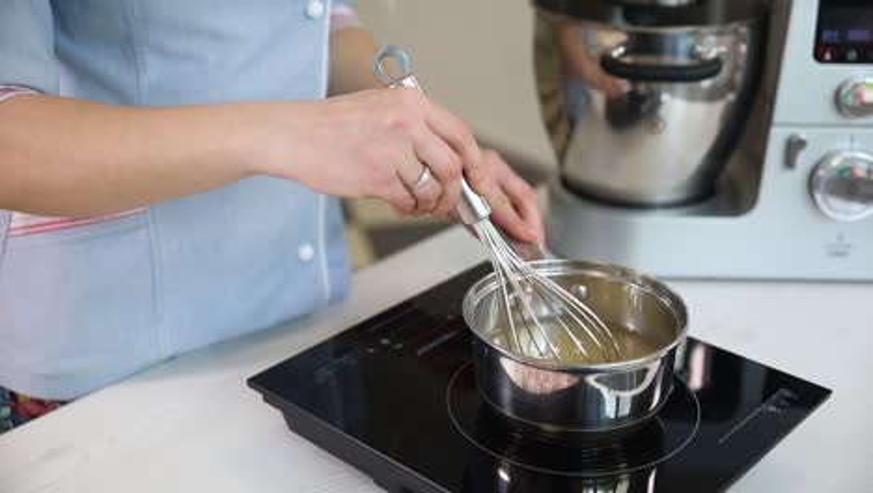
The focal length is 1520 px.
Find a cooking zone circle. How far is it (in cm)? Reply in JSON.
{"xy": [571, 445], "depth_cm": 101.5}
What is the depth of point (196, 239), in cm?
119.7
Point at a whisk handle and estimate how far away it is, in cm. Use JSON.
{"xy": [409, 79], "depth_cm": 105.9}
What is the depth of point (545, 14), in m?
1.30
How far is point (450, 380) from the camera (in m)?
1.11
